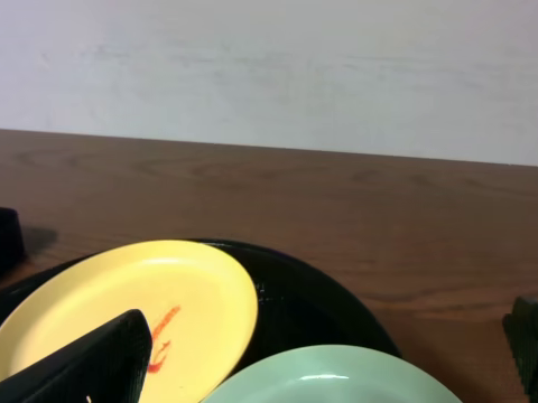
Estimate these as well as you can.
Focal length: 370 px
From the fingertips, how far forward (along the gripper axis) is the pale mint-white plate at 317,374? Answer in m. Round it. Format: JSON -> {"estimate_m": 0.10}
